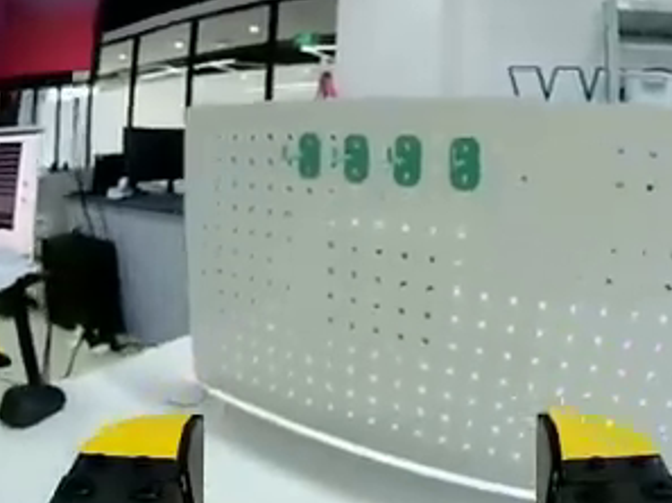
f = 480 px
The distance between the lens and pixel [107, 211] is 245.0 cm.
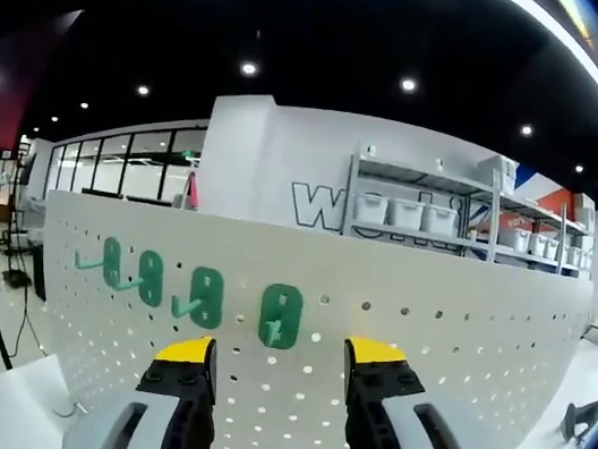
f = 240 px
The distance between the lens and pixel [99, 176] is 351.0 cm.
